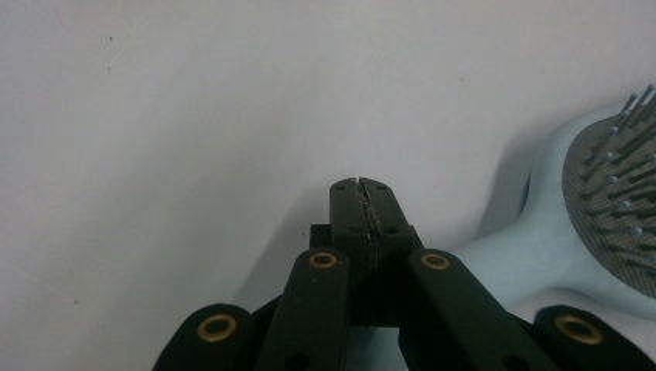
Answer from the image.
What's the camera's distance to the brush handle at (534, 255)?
0.114m, roughly.
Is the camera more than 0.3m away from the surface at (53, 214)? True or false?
False
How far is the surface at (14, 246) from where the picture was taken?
Close to 0.111m.
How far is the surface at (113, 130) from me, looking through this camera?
Roughly 0.127m.
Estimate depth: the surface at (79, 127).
About 0.127m from the camera.
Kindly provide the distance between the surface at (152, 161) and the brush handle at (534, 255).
0.140m
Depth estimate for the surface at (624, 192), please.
About 0.111m.
